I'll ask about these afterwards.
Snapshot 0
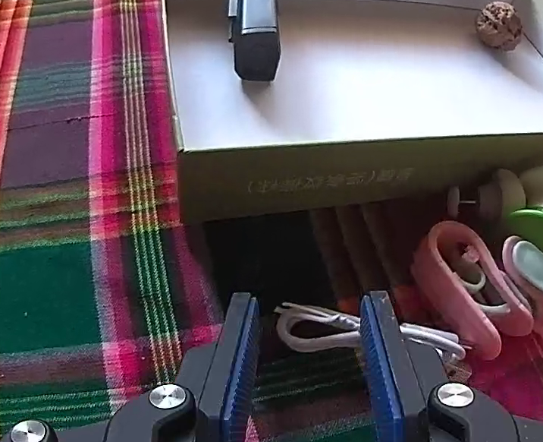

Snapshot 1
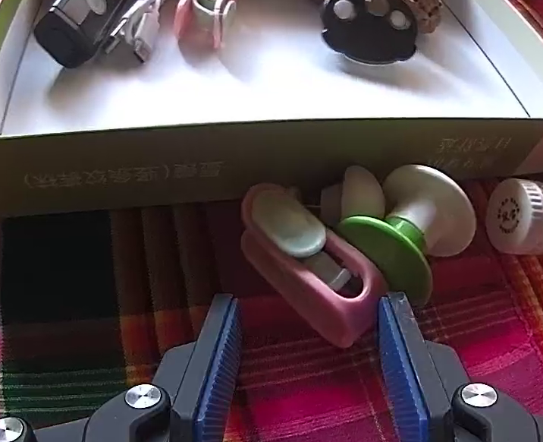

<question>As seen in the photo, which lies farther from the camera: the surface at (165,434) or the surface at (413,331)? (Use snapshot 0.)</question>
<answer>Looking at the surface at (165,434) and the surface at (413,331), the one further back is the surface at (413,331).</answer>
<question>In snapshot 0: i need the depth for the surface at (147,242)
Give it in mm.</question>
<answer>The surface at (147,242) appears at a camera distance of 153 millimetres.</answer>
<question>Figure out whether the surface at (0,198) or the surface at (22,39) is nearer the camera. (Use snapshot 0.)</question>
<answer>Depth-wise, of the surface at (22,39) and the surface at (0,198), the nearer is the surface at (0,198).</answer>
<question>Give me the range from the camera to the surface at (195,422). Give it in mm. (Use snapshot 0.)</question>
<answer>The surface at (195,422) appears at a camera distance of 78 millimetres.</answer>
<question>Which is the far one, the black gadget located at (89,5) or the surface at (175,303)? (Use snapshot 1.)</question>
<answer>Of the two, the black gadget located at (89,5) and the surface at (175,303), the farther is the black gadget located at (89,5).</answer>
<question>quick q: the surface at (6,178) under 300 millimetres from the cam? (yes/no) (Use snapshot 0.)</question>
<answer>yes</answer>
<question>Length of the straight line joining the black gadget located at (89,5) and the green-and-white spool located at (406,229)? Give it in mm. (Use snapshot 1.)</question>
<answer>The black gadget located at (89,5) and the green-and-white spool located at (406,229) are 151 millimetres apart.</answer>
